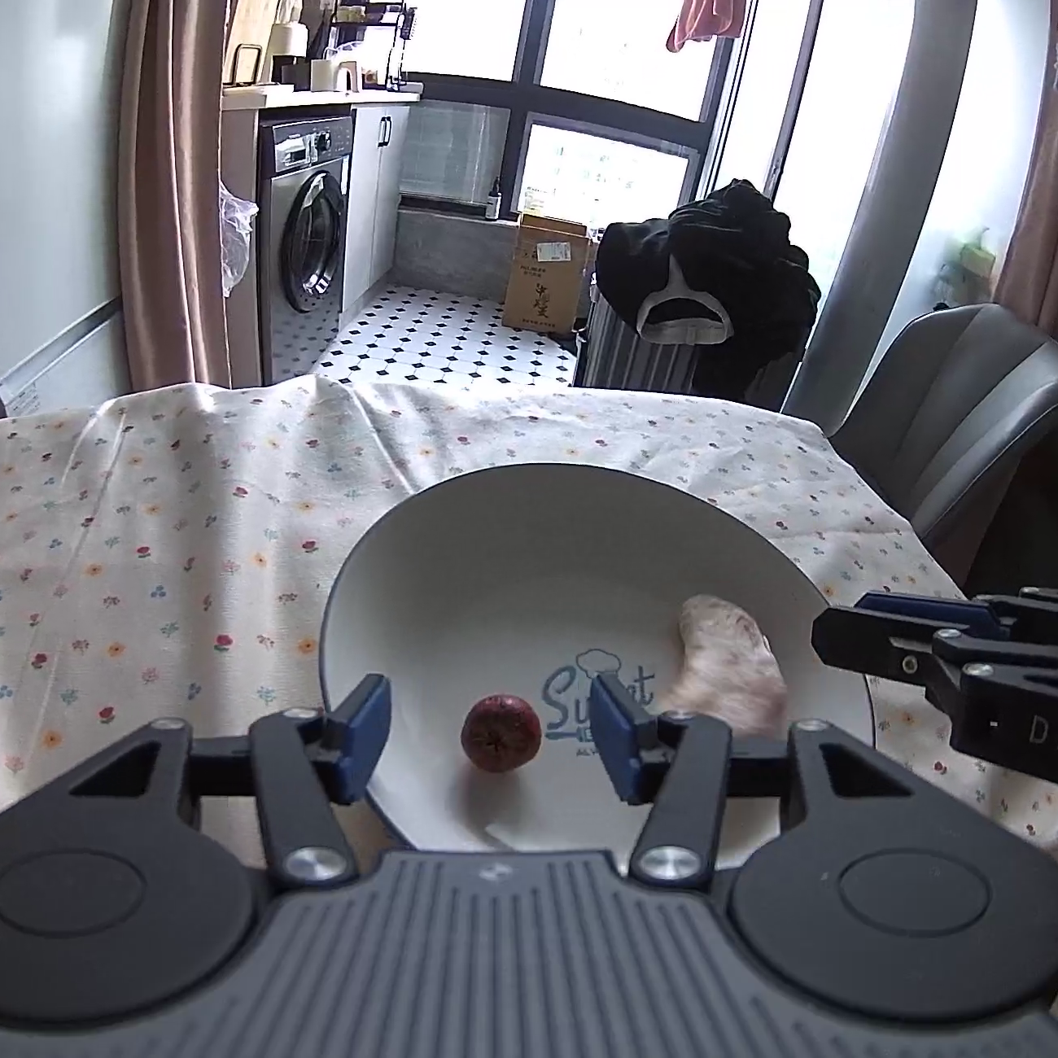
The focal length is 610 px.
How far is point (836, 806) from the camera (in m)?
0.064
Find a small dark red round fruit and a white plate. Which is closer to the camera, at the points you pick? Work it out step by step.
Small dark red round fruit: pixel (501, 731), depth ≈ 18.9 cm
White plate: pixel (583, 522), depth ≈ 27.2 cm
Compare the depths: 18.9 < 27.2
Closer to the camera: small dark red round fruit
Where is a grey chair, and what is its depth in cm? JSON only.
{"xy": [965, 424], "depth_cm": 79.1}
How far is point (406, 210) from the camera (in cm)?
237.4
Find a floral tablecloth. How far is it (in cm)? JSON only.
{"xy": [94, 570], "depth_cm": 23.5}
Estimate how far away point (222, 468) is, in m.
0.281
